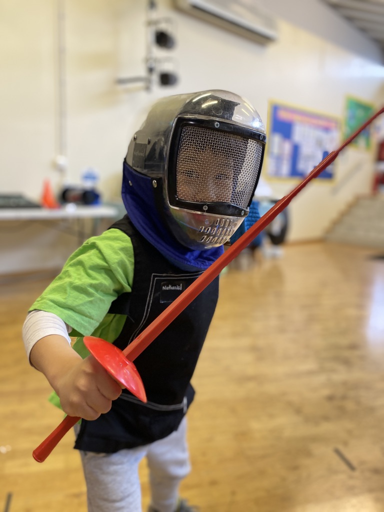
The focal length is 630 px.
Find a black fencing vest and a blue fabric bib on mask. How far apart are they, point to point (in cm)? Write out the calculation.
Black fencing vest: pixel (156, 357), depth ≈ 117.3 cm
Blue fabric bib on mask: pixel (155, 226), depth ≈ 115.2 cm
Difference across the image ≈ 24.4 cm
Depth difference = 117.3 - 115.2 = 2.1 cm
Distance = sqrt(difference across the image^2 + depth difference^2) = sqrt(24.4^2 + 2.1^2) = 24.5 cm
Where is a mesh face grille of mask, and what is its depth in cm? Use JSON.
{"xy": [216, 167], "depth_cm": 109.7}
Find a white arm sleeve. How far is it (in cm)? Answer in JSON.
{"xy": [42, 328], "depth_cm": 101.2}
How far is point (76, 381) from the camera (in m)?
0.919
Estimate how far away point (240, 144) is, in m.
1.101
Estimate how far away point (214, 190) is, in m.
1.102
